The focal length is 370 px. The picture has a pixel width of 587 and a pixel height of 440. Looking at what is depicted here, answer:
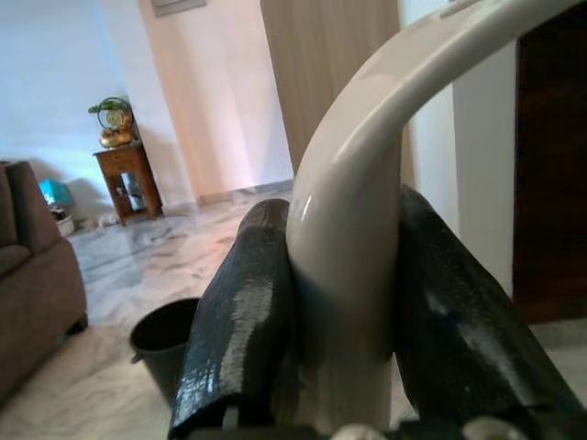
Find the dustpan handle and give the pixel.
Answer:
(367, 212)

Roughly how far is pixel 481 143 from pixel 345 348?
91.7cm

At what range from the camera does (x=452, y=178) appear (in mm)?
928

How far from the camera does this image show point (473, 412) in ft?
0.255

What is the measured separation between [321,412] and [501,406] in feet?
0.119

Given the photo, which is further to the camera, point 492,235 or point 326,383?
point 492,235

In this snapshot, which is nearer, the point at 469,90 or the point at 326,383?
the point at 326,383

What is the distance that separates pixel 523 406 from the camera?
7.2 centimetres

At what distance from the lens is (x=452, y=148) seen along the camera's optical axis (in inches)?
35.32

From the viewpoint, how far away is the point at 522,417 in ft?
0.235

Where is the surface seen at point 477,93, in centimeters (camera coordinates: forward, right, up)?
(82.8, 42.1, 27.2)

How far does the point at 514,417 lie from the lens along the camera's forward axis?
0.072 meters

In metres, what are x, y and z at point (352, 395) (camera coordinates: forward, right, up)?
(0.076, 0.013, -0.037)

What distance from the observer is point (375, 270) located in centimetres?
6.5

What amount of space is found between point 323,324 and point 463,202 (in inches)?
36.80

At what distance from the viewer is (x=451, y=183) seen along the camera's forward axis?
94.1 centimetres

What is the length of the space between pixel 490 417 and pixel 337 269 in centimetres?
4.5
